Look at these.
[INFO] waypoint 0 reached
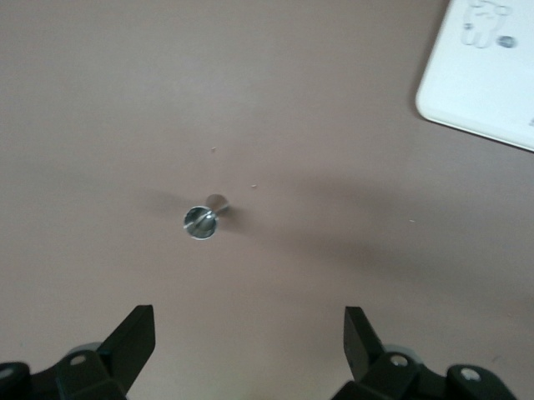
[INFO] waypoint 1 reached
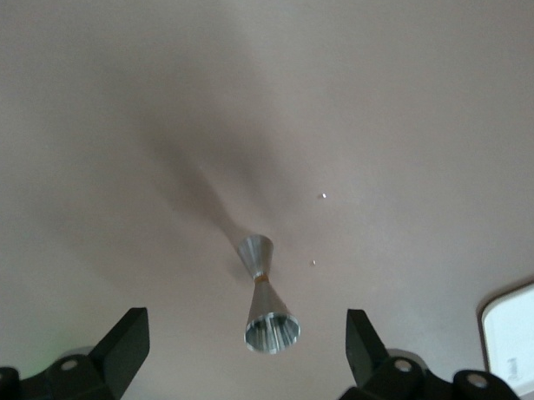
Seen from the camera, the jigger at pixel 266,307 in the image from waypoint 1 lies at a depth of 28.1 centimetres.
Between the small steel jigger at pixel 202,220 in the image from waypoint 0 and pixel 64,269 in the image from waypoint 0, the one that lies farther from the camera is pixel 64,269 in the image from waypoint 0.
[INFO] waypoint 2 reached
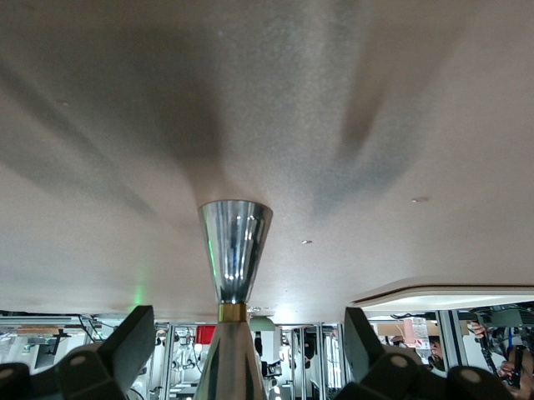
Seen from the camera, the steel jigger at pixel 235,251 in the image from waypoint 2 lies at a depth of 16.1 centimetres.
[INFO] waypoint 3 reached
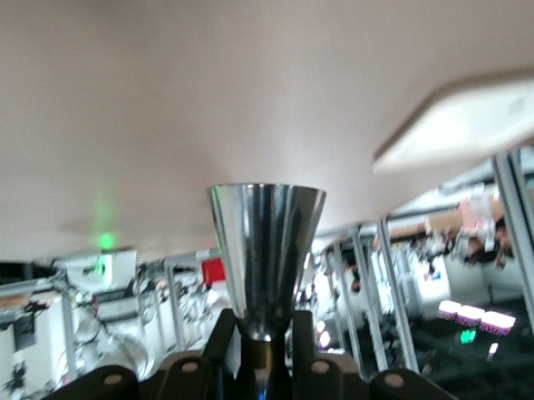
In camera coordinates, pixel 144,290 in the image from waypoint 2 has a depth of 49.5 centimetres.
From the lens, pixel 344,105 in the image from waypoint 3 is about 40.7 centimetres away.
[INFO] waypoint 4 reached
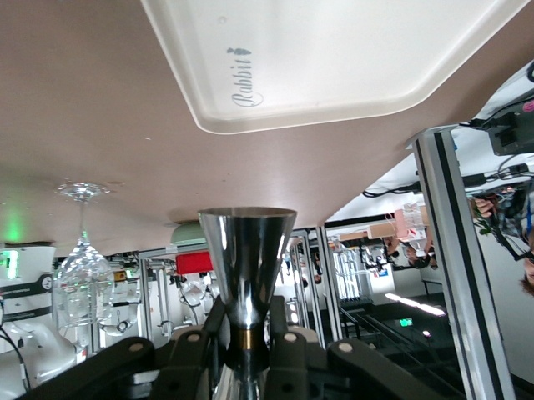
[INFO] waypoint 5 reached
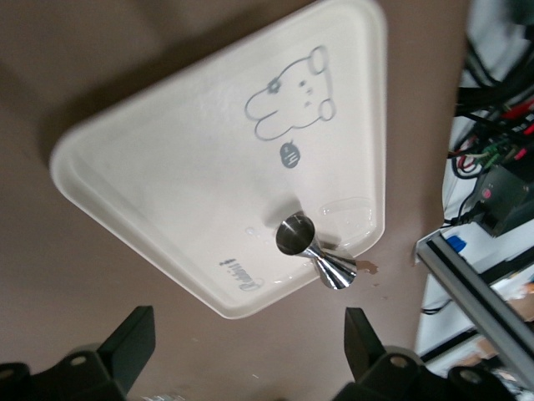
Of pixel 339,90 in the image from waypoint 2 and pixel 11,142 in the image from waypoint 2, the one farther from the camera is pixel 11,142 in the image from waypoint 2.
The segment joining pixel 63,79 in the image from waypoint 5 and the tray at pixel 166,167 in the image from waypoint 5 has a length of 7.8 centimetres.
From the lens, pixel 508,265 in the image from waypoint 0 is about 56.4 centimetres away.
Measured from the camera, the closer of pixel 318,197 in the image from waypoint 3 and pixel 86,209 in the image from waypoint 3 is pixel 318,197 in the image from waypoint 3.
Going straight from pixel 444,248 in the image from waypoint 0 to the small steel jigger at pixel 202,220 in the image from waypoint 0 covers 41.9 centimetres.
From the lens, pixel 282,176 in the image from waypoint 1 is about 34.0 centimetres away.
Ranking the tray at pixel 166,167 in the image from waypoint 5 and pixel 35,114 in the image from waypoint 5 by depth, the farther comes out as the tray at pixel 166,167 in the image from waypoint 5.
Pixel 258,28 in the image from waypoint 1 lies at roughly 26.9 centimetres from the camera.
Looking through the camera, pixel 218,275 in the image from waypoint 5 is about 33.9 centimetres away.
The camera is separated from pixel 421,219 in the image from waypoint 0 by 55.2 centimetres.
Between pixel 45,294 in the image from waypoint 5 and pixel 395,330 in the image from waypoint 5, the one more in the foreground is pixel 45,294 in the image from waypoint 5.
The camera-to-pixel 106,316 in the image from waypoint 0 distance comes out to 61.3 centimetres.
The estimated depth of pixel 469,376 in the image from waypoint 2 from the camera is 9.4 centimetres.
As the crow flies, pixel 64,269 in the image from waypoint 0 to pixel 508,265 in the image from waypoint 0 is 80.2 centimetres.
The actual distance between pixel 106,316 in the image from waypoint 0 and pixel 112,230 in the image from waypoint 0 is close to 17.4 centimetres.
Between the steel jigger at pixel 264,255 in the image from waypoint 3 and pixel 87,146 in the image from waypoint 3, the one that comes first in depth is the steel jigger at pixel 264,255 in the image from waypoint 3.
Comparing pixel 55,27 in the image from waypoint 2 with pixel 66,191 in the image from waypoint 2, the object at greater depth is pixel 66,191 in the image from waypoint 2.
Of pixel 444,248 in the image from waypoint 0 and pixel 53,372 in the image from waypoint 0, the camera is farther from pixel 444,248 in the image from waypoint 0.
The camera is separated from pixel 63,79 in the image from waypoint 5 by 16.2 centimetres.
